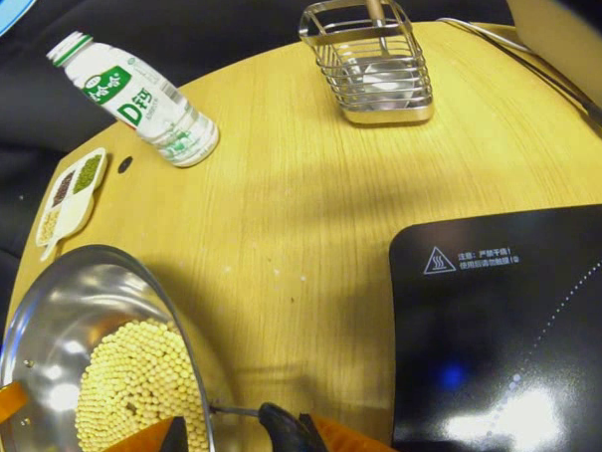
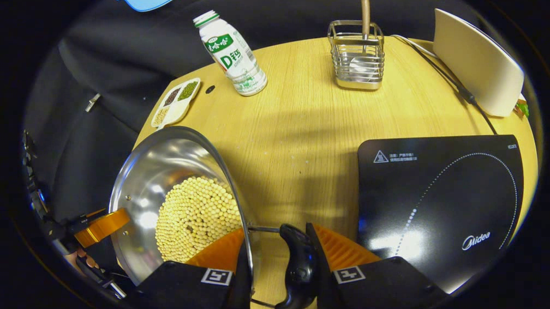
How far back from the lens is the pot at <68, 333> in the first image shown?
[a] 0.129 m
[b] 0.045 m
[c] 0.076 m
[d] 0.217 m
d
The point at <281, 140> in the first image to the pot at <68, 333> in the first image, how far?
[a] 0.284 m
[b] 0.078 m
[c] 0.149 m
a
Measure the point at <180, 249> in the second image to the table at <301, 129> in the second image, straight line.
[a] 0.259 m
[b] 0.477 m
a
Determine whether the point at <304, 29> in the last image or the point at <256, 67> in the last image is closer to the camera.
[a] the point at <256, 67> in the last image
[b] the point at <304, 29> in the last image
a
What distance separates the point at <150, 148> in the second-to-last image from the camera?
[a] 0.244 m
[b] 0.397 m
b
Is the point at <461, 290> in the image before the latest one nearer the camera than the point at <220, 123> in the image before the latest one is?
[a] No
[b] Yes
b
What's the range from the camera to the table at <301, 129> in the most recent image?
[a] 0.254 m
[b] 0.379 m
a
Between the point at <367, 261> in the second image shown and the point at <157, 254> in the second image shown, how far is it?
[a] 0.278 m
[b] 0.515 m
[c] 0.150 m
a
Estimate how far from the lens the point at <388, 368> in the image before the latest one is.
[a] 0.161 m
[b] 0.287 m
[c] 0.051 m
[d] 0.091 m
a
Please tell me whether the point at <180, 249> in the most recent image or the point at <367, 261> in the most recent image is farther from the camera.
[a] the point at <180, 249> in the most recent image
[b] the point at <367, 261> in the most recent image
a
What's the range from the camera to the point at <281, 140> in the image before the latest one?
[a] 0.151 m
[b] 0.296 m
b
